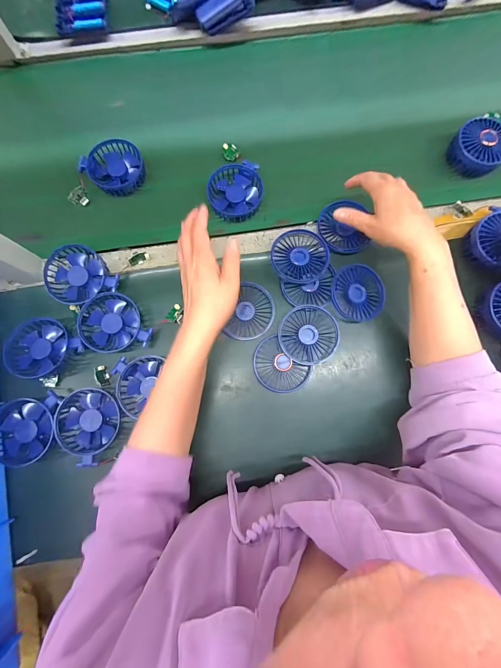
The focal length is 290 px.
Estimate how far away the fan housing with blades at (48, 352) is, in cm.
42.2
